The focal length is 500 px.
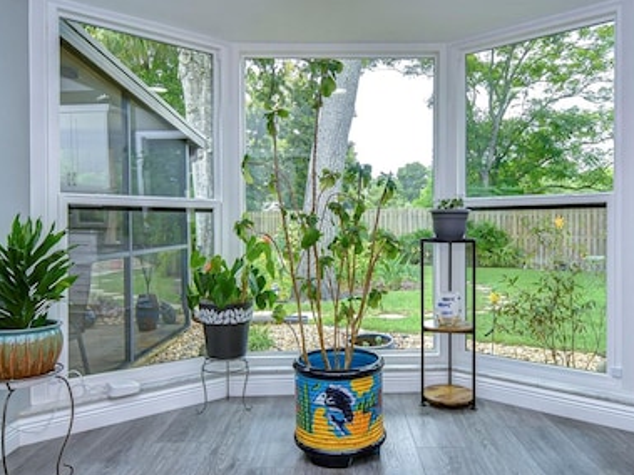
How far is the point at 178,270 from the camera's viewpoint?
290 centimetres

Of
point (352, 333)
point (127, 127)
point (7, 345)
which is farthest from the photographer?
point (127, 127)

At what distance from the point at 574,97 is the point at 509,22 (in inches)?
21.3

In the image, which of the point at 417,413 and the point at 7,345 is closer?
the point at 7,345

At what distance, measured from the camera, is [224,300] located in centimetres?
257

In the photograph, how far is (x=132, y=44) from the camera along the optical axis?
269 centimetres

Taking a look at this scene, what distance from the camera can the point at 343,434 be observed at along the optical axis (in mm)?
2092

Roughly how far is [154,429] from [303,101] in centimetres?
196

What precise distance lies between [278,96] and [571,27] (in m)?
1.67

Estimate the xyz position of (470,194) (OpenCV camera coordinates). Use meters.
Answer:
(0.92, -0.26, 2.93)

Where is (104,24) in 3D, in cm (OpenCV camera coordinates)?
(-111, -112, 257)

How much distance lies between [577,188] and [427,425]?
1452 millimetres

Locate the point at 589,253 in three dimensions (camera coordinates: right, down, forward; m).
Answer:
(1.43, 0.08, 2.56)

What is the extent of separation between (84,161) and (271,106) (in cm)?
102

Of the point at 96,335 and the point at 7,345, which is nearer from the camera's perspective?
the point at 7,345

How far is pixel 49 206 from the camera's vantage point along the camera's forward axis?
243 centimetres

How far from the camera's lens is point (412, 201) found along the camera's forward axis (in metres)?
2.99

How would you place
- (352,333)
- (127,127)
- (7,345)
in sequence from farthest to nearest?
(127,127) → (352,333) → (7,345)

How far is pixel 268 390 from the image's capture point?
294 cm

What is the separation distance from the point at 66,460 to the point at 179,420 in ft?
1.80

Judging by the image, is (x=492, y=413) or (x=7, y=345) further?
(x=492, y=413)

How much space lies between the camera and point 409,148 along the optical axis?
117 inches

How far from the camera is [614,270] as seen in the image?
2.48 meters
